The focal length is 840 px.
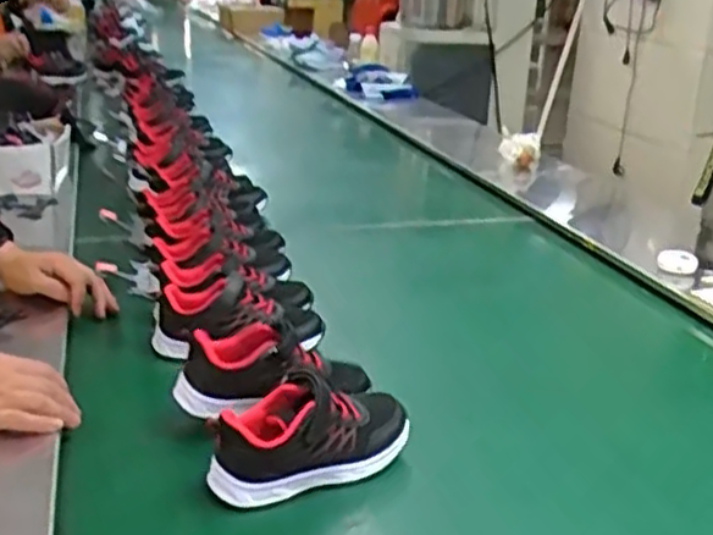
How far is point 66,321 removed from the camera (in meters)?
0.988

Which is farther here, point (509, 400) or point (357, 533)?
point (509, 400)

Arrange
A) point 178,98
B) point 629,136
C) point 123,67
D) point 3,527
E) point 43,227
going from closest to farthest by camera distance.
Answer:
point 3,527 → point 43,227 → point 178,98 → point 123,67 → point 629,136

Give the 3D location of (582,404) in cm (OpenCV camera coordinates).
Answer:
(21.2, 12.9, 78.8)

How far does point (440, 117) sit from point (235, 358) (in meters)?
1.915

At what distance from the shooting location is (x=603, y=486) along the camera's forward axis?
0.684m

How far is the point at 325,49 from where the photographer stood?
9.343 ft

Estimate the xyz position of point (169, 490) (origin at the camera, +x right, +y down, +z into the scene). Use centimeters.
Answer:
(-15.6, 18.6, 70.0)

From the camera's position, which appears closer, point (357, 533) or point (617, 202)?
point (357, 533)

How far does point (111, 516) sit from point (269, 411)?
151mm

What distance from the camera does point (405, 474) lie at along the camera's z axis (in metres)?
0.722

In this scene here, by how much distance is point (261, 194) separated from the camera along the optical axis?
1.421m

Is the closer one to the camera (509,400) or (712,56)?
(509,400)

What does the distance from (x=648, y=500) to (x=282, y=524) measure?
29.7 centimetres

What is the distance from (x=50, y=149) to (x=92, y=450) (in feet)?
2.339

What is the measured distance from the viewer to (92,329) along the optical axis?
3.272ft

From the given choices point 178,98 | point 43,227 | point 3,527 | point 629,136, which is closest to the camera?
point 3,527

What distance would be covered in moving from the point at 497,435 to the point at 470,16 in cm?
208.3

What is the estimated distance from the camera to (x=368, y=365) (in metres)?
0.821

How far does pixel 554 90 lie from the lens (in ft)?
9.230

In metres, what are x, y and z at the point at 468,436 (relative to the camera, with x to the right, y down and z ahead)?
(0.098, 0.149, 0.739)

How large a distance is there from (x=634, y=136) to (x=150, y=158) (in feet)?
5.313

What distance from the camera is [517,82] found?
268.8 centimetres
